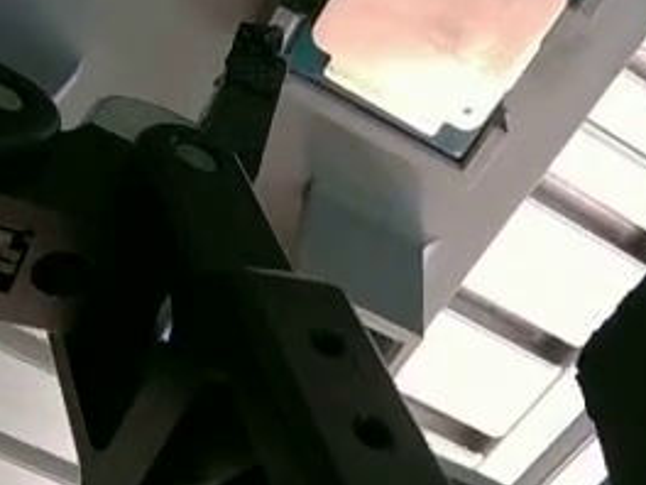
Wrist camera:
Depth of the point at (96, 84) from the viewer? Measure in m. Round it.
It's roughly 0.23m from the lens.
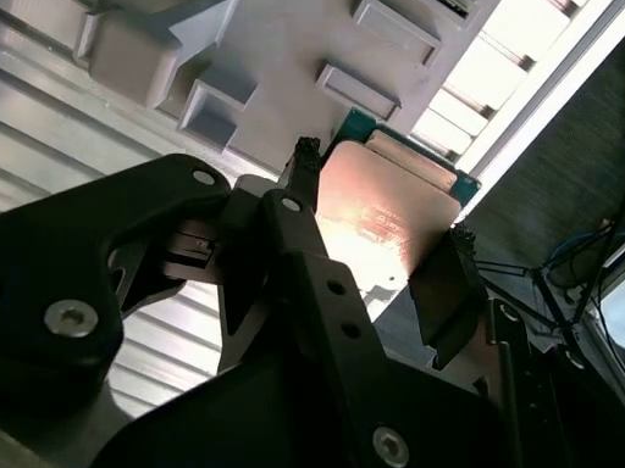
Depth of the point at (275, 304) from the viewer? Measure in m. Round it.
It's roughly 0.09m from the lens.
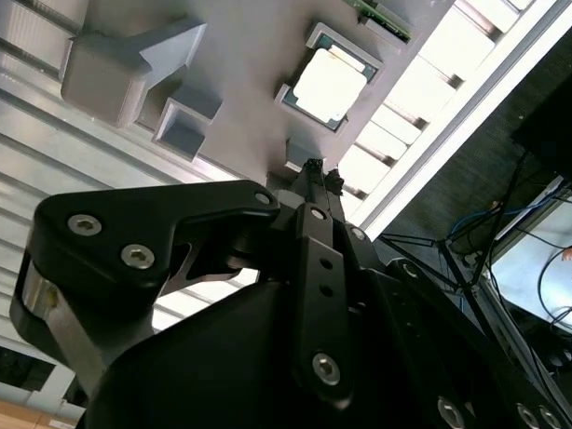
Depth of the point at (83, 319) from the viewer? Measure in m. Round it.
It's roughly 0.07m from the lens.
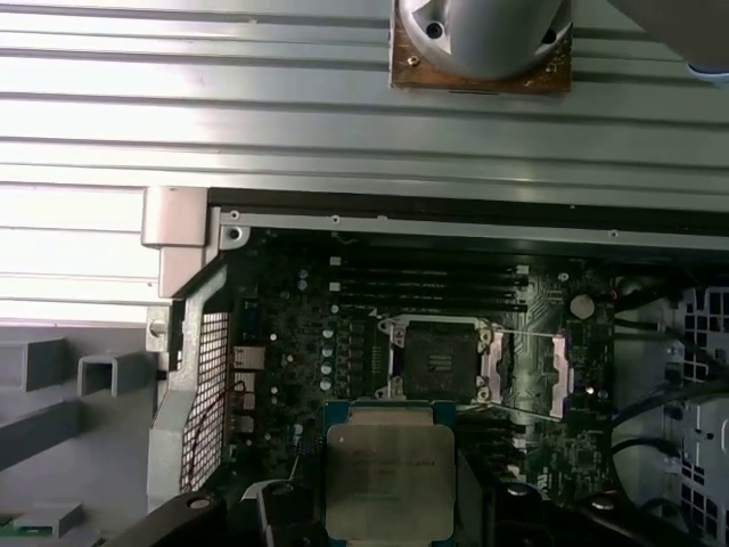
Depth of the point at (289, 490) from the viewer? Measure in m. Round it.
It's roughly 0.11m from the lens.
